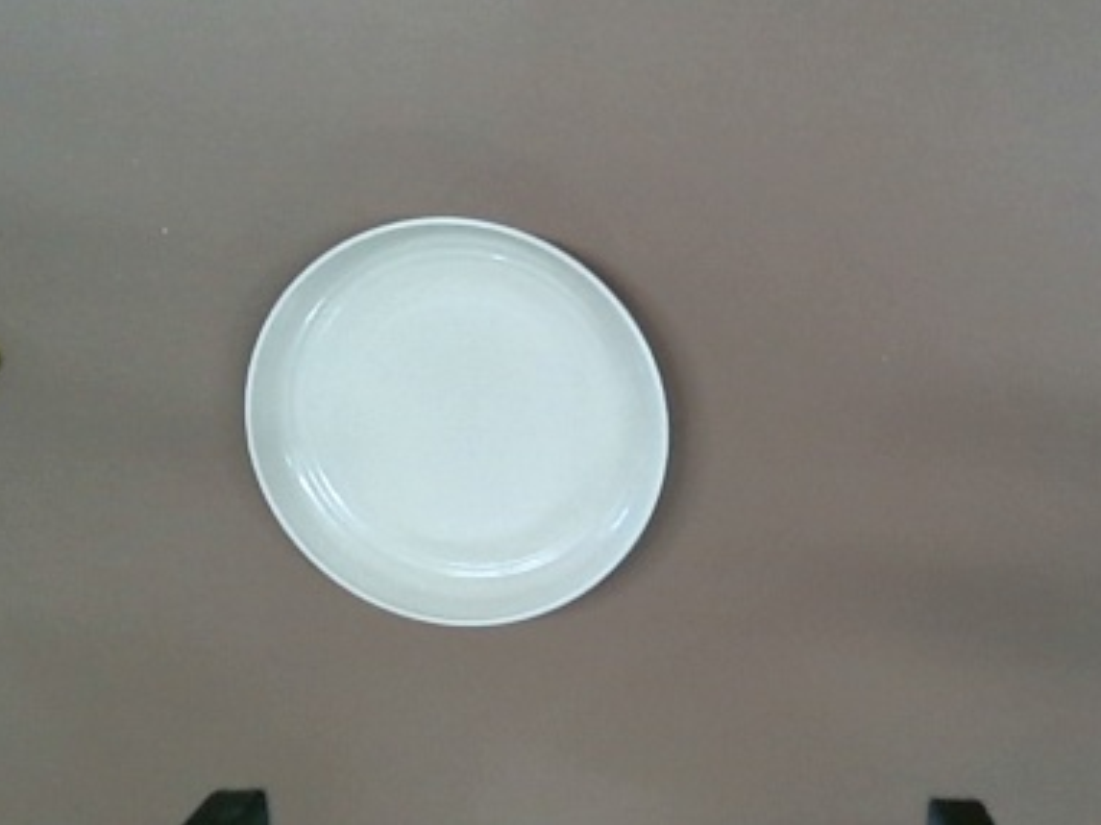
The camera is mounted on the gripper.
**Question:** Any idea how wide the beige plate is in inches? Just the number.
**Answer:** 7.9

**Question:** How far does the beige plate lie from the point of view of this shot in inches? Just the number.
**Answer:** 21.2

